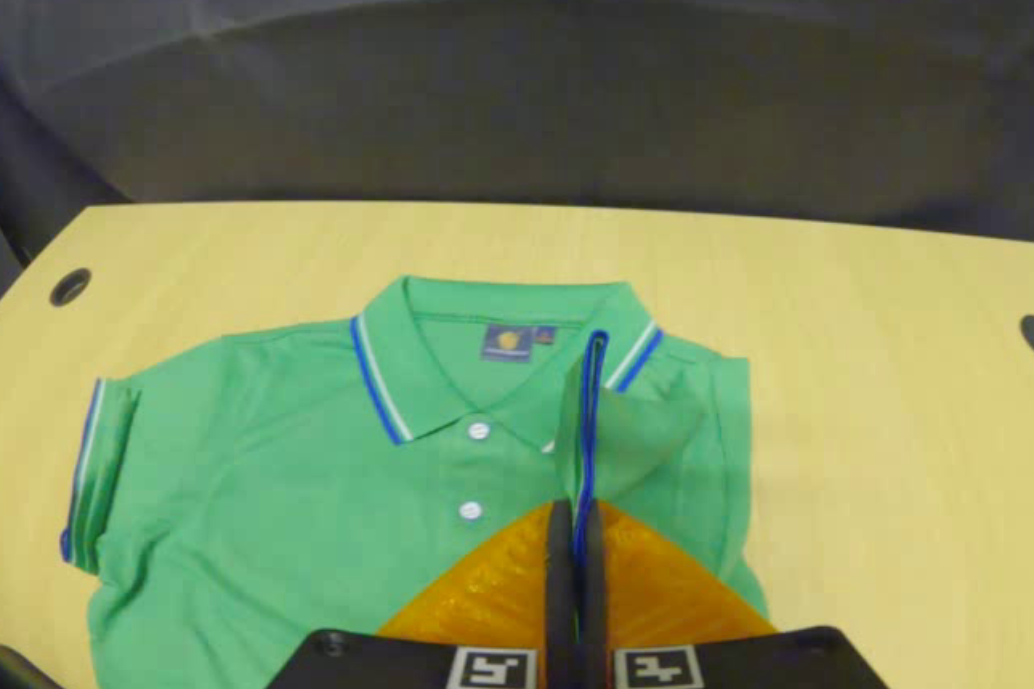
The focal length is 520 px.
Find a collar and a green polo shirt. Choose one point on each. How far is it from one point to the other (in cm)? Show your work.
Collar: at (414, 394), depth ≈ 25.5 cm
Green polo shirt: at (315, 454), depth ≈ 22.3 cm
Offset in the image plane ≈ 5.5 cm
Depth offset = 25.5 − 22.3 = 3.2 cm
Distance = √(offset in the image plane² + depth offset²) = √(5.5² + 3.2²) = 6.4 cm
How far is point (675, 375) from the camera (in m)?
0.275
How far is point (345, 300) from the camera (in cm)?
31.4
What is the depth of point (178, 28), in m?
0.276
